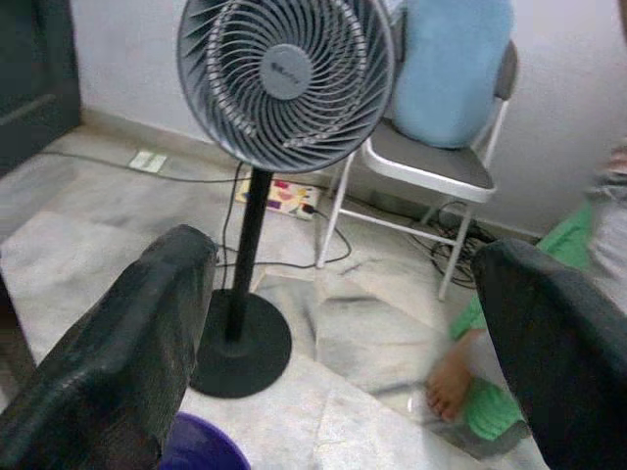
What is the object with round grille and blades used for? blowing air to cool people
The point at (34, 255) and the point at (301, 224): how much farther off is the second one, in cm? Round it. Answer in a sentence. The range offset of the point at (301, 224) beyond the point at (34, 255) is 35 cm.
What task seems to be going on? The open gripper is held out over the floor with nothing between its fingers, so the exact task isn't clear.
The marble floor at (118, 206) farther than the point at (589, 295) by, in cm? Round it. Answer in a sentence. The marble floor at (118, 206) sits deeper in the scene than the point at (589, 295), by 109 cm.
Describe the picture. Two dark gripper fingers frame a room with a black pedestal fan, a folding chair holding a light blue cushion, cables on a pale tiled floor, and a person's bare foot at the right.
